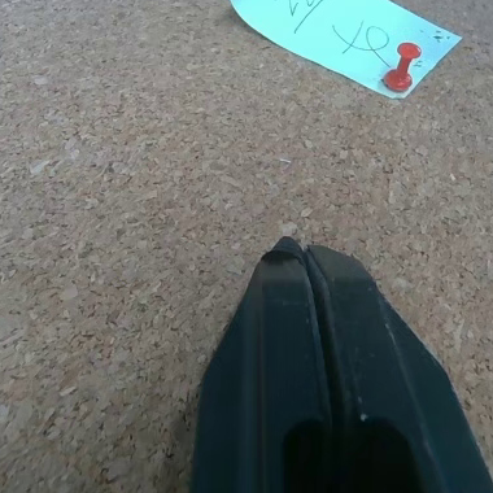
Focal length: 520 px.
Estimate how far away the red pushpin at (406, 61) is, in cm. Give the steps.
Physical span ~ 1.4 cm
Edges: (393, 89), (415, 44)
Span in pixels = sqrt((415 - 393)**2 + (89 - 44)**2) = 50 px
Distance from the camera = focal length * physical span / span in pixels = 520 * 1.4 / 50 = 14.6 cm
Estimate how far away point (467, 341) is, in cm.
10.0
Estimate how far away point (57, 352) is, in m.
0.092
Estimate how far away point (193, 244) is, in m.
0.110
